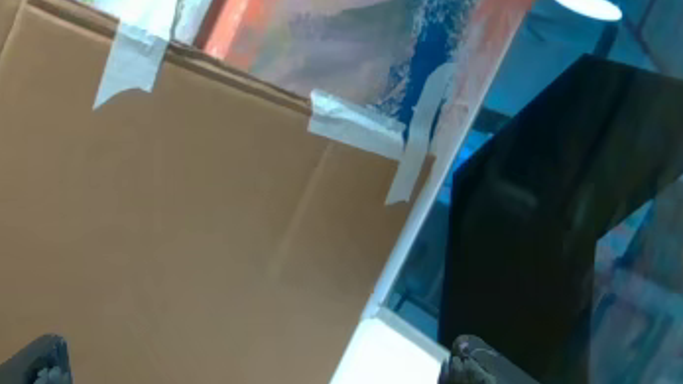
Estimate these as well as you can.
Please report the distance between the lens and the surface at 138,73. 51cm
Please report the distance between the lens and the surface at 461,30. 80cm
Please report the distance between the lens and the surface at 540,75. 87cm
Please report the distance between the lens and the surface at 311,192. 73cm
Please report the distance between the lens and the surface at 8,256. 49cm
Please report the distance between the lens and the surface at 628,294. 77cm
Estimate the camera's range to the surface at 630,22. 81cm
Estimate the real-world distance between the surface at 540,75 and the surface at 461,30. 14cm
